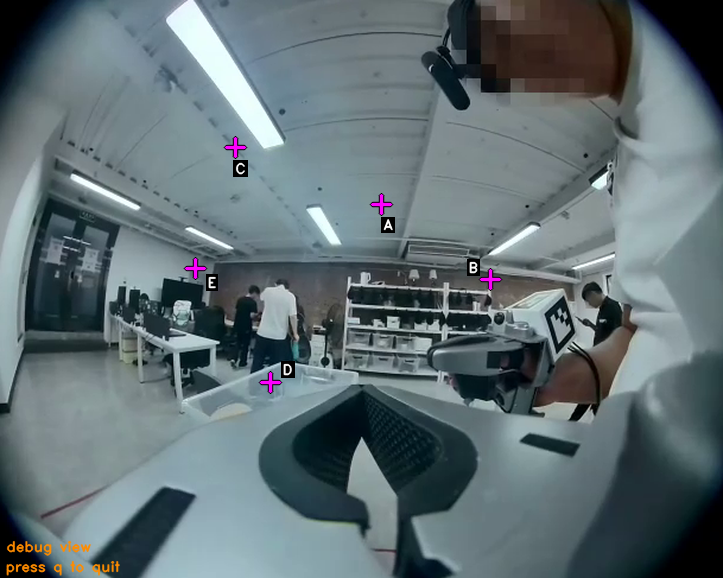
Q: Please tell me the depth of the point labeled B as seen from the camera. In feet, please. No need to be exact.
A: 13 ft
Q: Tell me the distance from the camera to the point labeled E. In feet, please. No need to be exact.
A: 13 ft
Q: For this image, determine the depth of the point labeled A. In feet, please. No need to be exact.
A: 9 ft
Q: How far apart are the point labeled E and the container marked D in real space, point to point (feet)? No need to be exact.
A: 17 ft
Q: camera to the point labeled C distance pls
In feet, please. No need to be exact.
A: 5 ft
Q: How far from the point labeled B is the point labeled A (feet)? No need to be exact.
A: 11 ft
